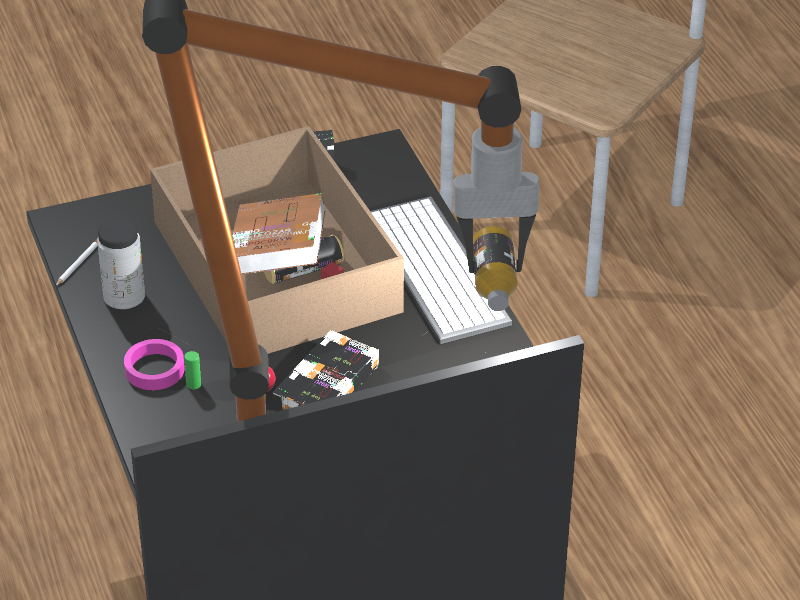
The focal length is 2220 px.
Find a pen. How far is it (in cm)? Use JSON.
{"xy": [77, 262], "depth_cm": 384.2}
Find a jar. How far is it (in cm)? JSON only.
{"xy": [121, 264], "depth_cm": 369.2}
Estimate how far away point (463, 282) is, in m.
3.796
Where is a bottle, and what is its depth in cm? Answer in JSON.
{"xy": [494, 266], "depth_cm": 323.8}
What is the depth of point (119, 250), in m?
3.676
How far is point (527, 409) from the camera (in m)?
3.550
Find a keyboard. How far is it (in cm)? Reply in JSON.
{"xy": [438, 271], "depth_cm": 381.7}
